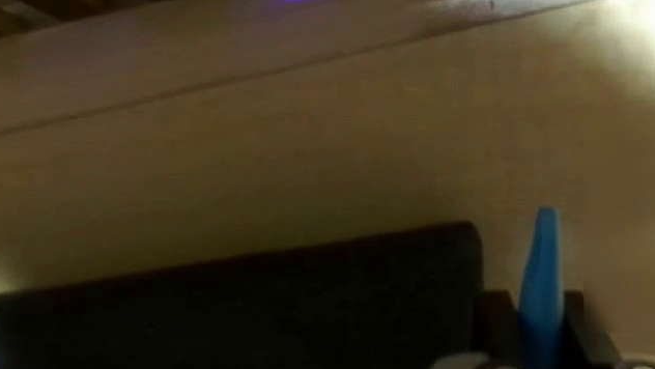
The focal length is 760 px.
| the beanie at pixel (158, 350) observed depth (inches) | 8.2 |
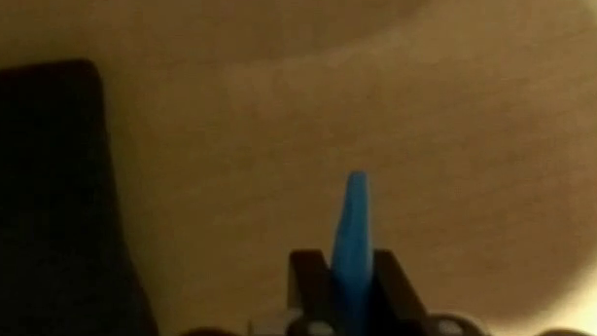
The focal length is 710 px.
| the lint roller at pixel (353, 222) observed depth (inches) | 6.2 |
